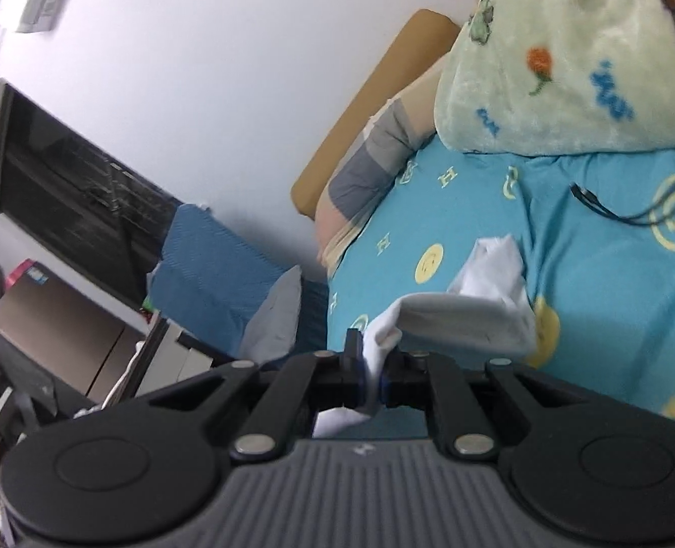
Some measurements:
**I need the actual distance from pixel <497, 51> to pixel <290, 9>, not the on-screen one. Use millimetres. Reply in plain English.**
About 977 mm.

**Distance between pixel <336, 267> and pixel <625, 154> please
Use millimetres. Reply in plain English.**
Looks like 760 mm.

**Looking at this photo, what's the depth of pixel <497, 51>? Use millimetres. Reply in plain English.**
About 388 mm from the camera.

